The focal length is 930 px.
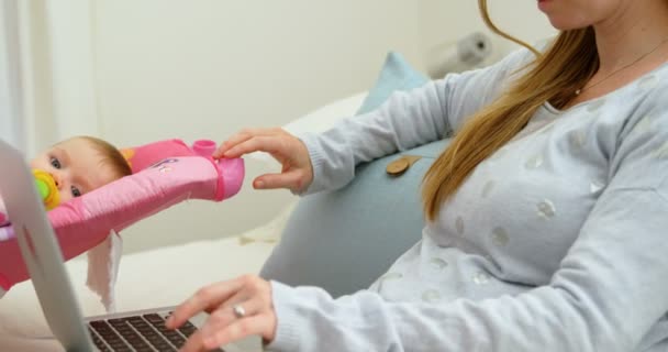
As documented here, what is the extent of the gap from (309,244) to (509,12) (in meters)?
0.82

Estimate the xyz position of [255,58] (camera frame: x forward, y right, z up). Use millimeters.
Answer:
(2016, -170, 253)

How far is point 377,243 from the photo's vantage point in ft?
3.65

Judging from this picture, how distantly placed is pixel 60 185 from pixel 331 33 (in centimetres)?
105

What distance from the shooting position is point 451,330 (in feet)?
2.24

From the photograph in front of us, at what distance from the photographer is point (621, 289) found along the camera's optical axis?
682 mm

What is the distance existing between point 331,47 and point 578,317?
148 centimetres

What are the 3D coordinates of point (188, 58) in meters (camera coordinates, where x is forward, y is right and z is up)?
(1.94, -0.30, 0.24)

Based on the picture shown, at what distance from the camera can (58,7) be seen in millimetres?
1719

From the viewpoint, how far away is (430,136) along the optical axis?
47.3 inches

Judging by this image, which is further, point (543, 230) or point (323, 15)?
point (323, 15)

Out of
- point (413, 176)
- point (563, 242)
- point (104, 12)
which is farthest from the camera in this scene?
point (104, 12)

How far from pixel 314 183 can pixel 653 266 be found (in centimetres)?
54

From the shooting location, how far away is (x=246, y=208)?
6.71ft

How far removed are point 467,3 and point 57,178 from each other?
1098mm

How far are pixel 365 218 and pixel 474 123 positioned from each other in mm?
214

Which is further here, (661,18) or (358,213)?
(358,213)

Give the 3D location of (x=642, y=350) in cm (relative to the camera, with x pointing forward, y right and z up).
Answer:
(76, 25, -14)

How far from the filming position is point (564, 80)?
98 cm

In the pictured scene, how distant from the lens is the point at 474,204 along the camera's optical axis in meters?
0.89

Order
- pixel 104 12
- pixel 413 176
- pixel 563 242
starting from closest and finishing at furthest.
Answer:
pixel 563 242
pixel 413 176
pixel 104 12

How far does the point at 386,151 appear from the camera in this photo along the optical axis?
1196mm

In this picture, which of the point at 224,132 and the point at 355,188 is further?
the point at 224,132
